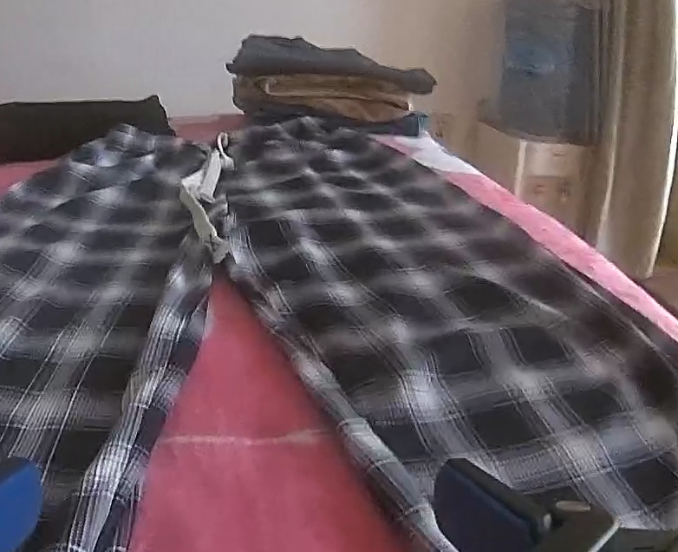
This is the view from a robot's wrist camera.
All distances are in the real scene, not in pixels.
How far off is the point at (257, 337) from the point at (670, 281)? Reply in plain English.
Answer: The distance of the point at (670, 281) from the point at (257, 337) is about 1707 mm.
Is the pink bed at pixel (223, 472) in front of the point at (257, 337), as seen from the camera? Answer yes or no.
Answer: yes
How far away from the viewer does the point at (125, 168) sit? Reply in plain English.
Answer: The point at (125, 168) sits 662 mm from the camera.
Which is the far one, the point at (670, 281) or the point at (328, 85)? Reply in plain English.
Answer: Between the point at (670, 281) and the point at (328, 85), the more distant from the lens is the point at (670, 281).
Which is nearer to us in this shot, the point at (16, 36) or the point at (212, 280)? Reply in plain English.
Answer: Of the point at (16, 36) and the point at (212, 280), the shallower in depth is the point at (212, 280).
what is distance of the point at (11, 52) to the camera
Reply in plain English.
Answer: The camera depth at the point at (11, 52) is 1604 mm.
